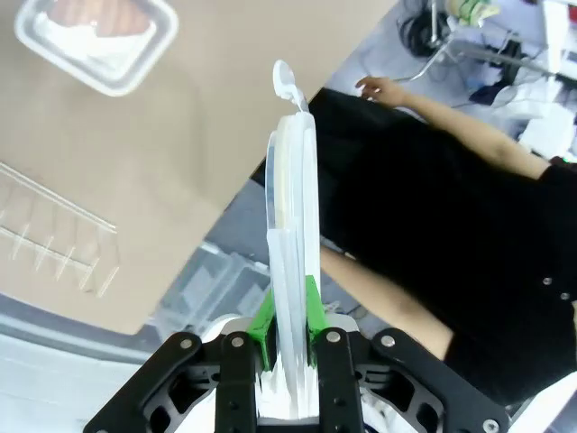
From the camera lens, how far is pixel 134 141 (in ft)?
1.434

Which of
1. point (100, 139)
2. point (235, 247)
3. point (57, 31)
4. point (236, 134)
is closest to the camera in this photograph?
point (57, 31)

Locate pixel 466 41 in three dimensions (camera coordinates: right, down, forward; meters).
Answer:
(1.417, -1.443, 2.064)

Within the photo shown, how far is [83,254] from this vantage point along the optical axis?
0.464 m

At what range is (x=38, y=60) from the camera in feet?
0.975

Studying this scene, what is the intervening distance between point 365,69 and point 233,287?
5.039ft

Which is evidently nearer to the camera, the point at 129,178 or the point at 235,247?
the point at 129,178

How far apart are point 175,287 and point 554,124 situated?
417.1cm

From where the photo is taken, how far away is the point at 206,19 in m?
0.404

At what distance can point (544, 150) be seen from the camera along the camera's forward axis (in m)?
2.972

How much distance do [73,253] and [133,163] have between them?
182 millimetres

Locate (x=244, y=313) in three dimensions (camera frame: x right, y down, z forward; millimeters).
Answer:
(-280, 575, 2027)

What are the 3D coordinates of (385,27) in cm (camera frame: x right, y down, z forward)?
(59.0, -119.4, 170.1)

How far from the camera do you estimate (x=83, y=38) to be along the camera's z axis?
32.0 cm

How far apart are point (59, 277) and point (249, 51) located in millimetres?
484

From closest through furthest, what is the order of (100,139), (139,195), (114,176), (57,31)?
(57,31), (100,139), (114,176), (139,195)

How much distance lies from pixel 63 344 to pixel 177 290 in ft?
2.327

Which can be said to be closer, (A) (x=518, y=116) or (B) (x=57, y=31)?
(B) (x=57, y=31)

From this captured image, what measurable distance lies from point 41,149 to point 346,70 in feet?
5.512

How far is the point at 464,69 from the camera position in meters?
2.346

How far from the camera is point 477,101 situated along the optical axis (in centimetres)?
239.2

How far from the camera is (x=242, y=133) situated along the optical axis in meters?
0.538

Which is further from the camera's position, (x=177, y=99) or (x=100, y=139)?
(x=177, y=99)
